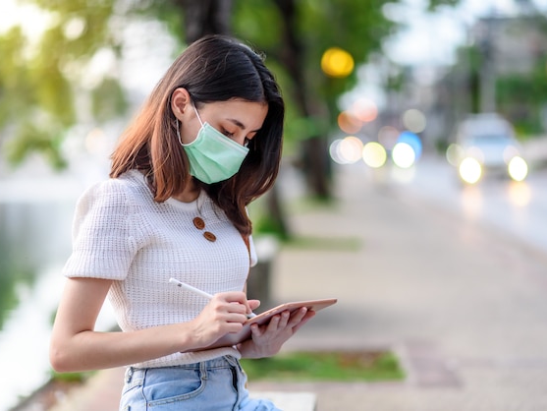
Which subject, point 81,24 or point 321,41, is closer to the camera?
point 81,24

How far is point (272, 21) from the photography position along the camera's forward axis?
2192cm

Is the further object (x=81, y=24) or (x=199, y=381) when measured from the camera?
(x=81, y=24)

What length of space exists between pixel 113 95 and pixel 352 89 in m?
18.2

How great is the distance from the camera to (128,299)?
2544 mm

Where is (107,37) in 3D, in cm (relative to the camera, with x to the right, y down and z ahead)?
(-221, -223, 1272)

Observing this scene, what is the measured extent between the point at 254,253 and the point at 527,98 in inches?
2654

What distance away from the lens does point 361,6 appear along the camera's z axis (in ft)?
71.3

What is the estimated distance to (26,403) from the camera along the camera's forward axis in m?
5.76

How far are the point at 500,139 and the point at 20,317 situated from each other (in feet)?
89.2

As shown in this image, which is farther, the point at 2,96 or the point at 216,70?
the point at 2,96

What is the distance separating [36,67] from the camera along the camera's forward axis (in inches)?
449

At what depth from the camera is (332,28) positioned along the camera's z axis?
23261mm

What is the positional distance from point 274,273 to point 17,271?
324 cm

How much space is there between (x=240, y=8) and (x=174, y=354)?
52.3 feet

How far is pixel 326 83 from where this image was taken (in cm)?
2234

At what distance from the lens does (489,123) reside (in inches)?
1414

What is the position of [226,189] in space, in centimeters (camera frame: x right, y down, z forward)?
(-14, -5, 288)

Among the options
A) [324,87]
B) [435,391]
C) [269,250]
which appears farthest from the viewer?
[324,87]

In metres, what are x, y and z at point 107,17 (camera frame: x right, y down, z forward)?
(-2.09, -2.37, 12.06)

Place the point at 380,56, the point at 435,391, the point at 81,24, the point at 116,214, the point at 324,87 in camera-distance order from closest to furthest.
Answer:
1. the point at 116,214
2. the point at 435,391
3. the point at 81,24
4. the point at 324,87
5. the point at 380,56

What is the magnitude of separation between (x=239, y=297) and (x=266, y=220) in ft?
45.8

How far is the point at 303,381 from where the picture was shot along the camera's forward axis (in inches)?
260
